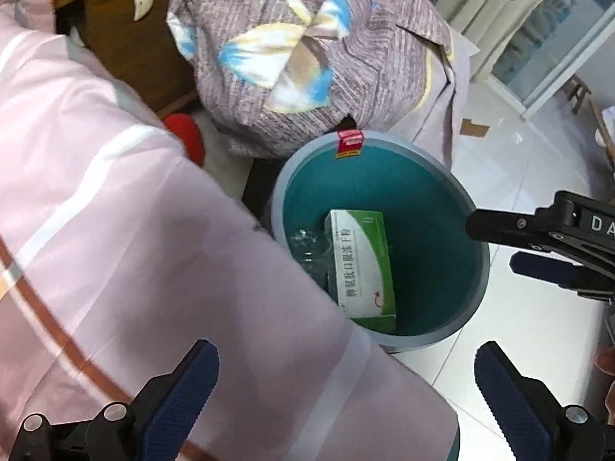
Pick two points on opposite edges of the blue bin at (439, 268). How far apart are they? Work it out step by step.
Real size ≈ 23.0 cm
Edge pixels: (304, 146), (471, 315)
Size in pixels = sqrt((471 - 304)^2 + (315 - 146)^2) = 238 px
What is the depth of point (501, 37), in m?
1.035
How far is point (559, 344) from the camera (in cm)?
90.5
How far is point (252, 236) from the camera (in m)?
0.197
